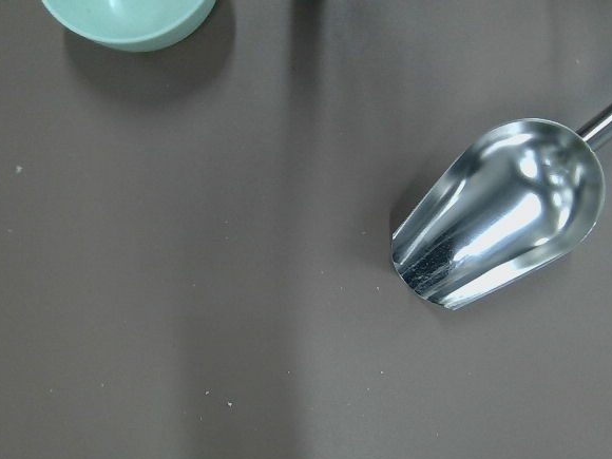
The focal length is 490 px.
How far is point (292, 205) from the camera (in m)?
0.369
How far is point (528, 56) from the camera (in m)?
0.362
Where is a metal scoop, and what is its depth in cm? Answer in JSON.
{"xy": [498, 215], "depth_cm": 33.7}
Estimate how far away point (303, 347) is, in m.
0.365
